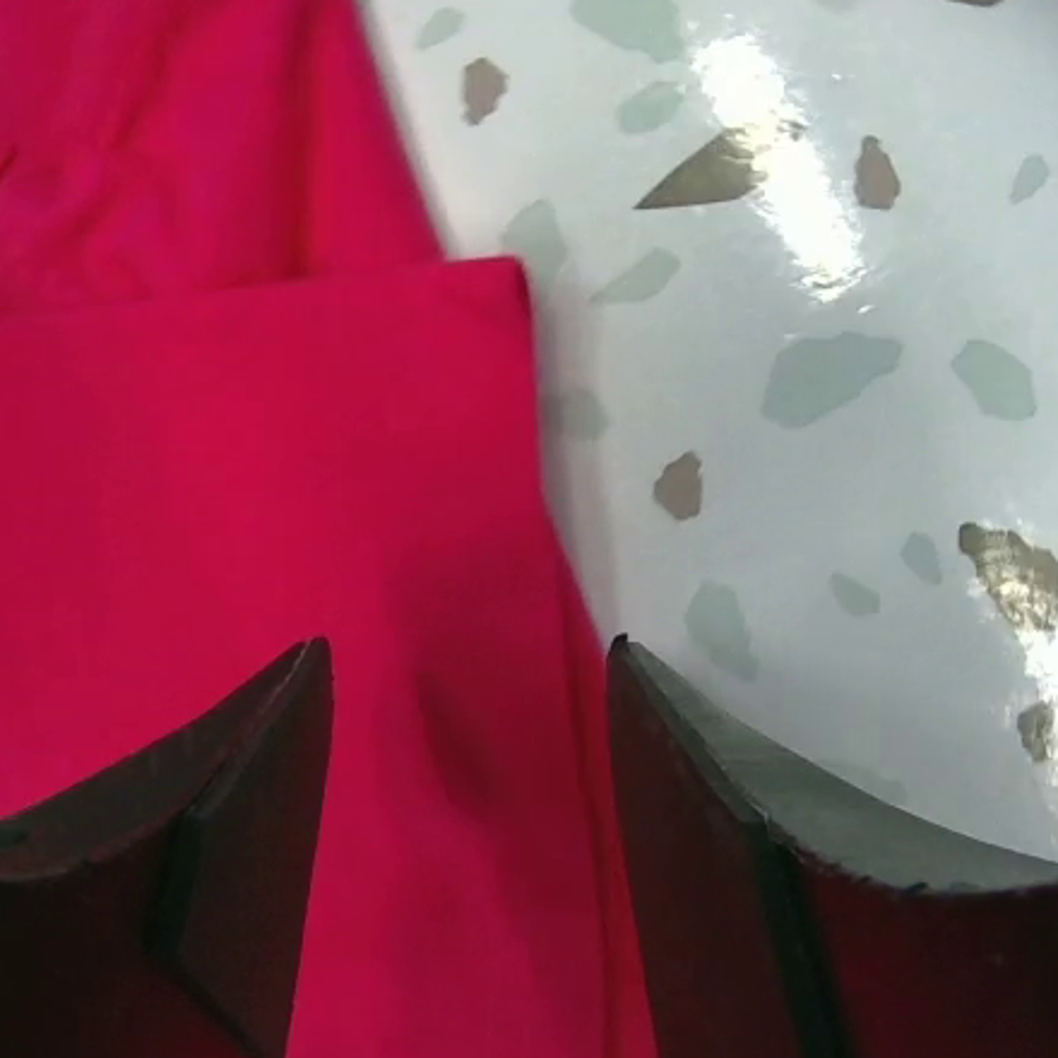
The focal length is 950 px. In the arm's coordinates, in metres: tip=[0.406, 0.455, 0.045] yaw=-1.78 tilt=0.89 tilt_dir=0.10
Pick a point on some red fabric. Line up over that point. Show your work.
Red fabric: at (186, 417)
Spot straight below the gripper: (502, 649)
Error right in the picture ~ -0.065 m
Error up in the picture ~ 0.042 m
Picture right, in the arm's axes = (cos(yaw), sin(yaw)) = (cos(-1.78), sin(-1.78)) = (-0.208, -0.978)
Picture up, in the arm's axes = (-sin(yaw), cos(yaw)) = (0.978, -0.208)
Move = error right * picture right + error up * picture up = -0.065 * (-0.208, -0.978) + 0.042 * (0.978, -0.208) = (0.055, 0.055) m
Target = tip + move = (0.406, 0.455) + (0.055, 0.055) = (0.461, 0.510) m
Length of the move = sqrt(0.055**2 + 0.055**2) = 0.078 m
Lined up to begin with (within 0.02 m)? 0.078 >= 0.02, so no
